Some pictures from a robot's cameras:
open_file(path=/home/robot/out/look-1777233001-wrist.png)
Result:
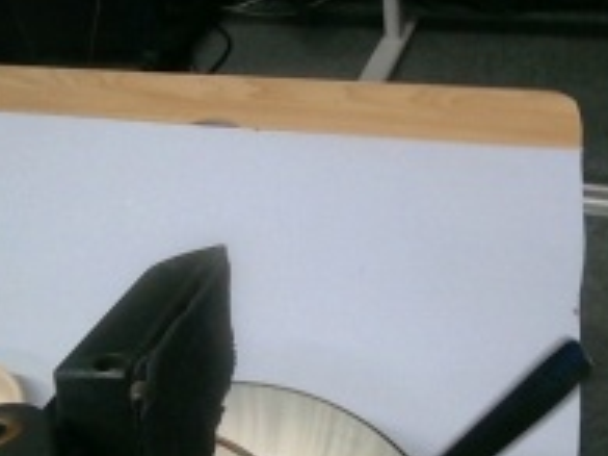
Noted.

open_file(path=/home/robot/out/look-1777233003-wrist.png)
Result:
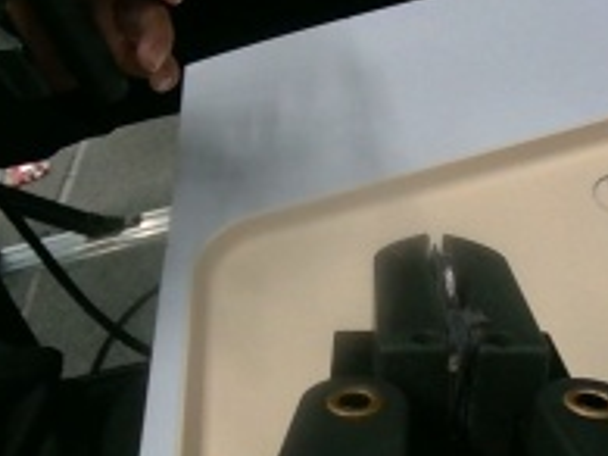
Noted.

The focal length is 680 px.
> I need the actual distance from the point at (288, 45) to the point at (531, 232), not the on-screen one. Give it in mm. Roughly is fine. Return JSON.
{"estimate_mm": 272}
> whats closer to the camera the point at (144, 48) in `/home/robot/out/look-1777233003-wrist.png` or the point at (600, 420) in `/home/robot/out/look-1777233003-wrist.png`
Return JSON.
{"estimate": "point at (600, 420) in `/home/robot/out/look-1777233003-wrist.png`"}
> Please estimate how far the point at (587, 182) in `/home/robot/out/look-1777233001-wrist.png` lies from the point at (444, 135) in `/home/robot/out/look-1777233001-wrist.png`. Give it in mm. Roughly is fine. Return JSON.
{"estimate_mm": 1018}
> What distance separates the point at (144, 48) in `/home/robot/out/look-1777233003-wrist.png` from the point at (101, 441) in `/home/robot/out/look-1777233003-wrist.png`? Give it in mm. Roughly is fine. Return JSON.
{"estimate_mm": 206}
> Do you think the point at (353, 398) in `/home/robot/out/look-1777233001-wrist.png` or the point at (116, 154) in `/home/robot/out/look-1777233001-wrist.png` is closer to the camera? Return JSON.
{"estimate": "point at (353, 398) in `/home/robot/out/look-1777233001-wrist.png`"}
